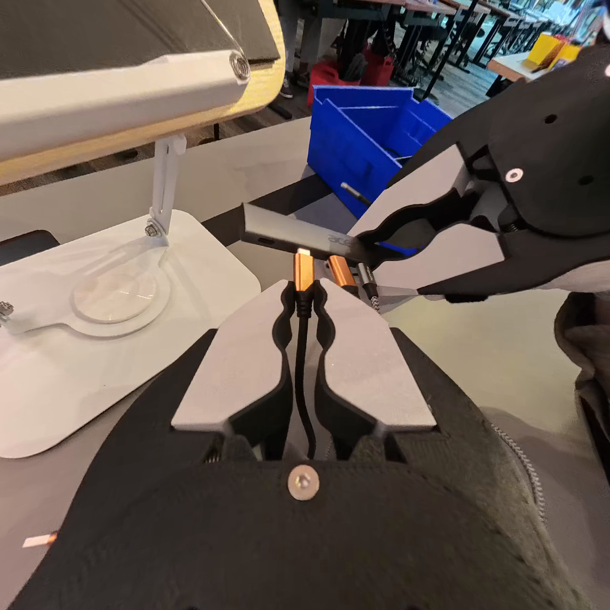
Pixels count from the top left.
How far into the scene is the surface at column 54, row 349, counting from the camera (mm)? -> 201
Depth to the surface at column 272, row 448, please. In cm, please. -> 20.2
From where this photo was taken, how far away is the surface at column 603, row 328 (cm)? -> 16.2
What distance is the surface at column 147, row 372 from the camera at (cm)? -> 20.8
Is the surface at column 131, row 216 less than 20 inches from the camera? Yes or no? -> yes
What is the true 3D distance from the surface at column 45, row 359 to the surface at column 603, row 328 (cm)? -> 39.1
